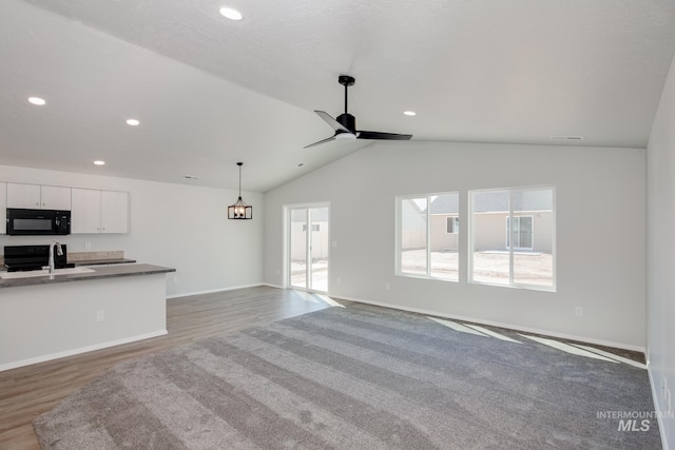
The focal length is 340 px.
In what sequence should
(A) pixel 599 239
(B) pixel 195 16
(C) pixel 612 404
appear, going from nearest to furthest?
(B) pixel 195 16
(C) pixel 612 404
(A) pixel 599 239

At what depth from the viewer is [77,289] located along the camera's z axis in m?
4.08

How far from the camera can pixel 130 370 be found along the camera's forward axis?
11.6ft

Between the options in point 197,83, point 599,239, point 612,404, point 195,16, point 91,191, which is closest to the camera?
point 195,16

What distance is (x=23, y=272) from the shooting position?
13.8 feet

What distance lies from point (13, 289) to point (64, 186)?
2861 millimetres

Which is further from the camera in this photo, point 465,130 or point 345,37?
point 465,130

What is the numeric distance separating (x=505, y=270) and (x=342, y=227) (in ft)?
10.7

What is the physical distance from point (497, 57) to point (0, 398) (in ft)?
15.9

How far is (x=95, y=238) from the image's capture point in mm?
6250

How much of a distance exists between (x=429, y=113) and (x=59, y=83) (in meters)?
3.76

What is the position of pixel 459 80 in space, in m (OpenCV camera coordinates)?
(0.97, -1.15, 2.69)

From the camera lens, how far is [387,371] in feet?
11.6

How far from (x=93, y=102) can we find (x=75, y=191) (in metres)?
2.92

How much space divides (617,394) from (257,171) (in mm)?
6339

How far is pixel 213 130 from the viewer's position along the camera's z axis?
15.7 ft

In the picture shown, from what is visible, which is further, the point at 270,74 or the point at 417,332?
the point at 417,332

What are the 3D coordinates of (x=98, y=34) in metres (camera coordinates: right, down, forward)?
(-1.86, -1.49, 2.64)

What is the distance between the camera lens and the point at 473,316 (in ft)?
17.8

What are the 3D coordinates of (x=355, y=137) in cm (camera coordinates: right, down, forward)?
(18, -85, 327)

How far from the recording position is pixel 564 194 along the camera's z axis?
15.1 ft

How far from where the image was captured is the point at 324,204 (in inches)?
300

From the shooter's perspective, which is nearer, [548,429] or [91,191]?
[548,429]
